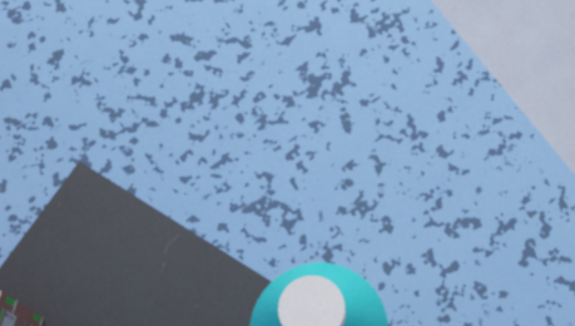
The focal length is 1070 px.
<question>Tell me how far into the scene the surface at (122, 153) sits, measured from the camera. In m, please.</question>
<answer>0.720 m</answer>
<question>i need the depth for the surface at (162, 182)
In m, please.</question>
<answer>0.711 m</answer>
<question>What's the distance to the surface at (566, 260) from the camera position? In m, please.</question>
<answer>0.670 m</answer>
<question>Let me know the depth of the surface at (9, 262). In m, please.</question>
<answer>0.701 m</answer>
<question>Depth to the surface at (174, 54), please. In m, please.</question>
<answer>0.740 m</answer>
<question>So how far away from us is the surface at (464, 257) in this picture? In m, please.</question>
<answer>0.676 m</answer>
